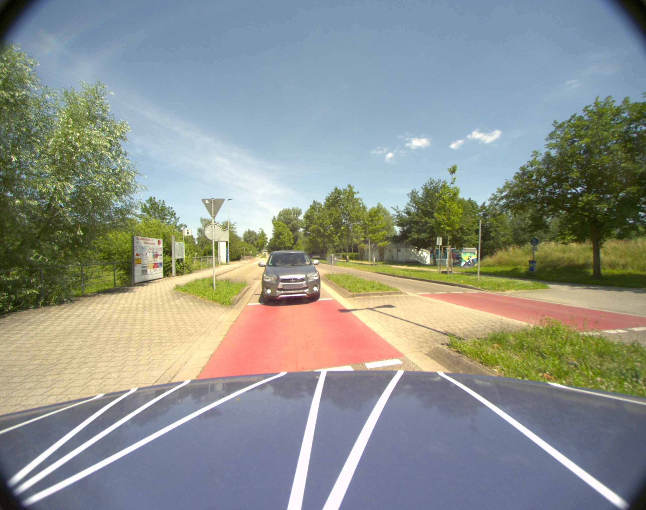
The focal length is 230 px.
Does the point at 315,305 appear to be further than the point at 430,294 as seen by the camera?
No

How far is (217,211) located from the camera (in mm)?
8031

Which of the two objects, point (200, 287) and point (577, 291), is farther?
point (577, 291)

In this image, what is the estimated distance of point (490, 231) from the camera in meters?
55.1

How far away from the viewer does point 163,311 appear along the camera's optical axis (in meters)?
6.36

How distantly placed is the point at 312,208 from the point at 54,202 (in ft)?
143

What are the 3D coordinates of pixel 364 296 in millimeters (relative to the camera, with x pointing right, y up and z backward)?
(1340, -1308, -7510)

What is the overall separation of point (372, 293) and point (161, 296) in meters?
7.48

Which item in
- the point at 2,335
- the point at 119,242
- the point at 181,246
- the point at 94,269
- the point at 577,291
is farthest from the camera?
the point at 181,246

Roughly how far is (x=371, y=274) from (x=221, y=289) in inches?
426

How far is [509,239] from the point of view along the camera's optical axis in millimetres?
50373

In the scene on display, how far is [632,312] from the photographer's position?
633 cm

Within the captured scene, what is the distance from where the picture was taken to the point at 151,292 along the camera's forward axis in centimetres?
887

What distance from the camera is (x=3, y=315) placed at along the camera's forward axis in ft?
17.1

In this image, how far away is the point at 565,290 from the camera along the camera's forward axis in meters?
10.9

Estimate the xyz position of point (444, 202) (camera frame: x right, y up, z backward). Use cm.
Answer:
(831, 381, -1568)

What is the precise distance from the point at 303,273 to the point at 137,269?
820 cm

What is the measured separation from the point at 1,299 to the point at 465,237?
3278cm

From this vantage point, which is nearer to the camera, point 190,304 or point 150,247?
point 190,304

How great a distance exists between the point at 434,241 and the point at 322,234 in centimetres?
2588

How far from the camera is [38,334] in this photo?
445 cm

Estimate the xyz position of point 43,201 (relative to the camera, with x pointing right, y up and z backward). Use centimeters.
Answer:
(-790, 157, -640)

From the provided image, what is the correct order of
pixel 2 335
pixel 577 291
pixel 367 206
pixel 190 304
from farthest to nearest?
1. pixel 367 206
2. pixel 577 291
3. pixel 190 304
4. pixel 2 335
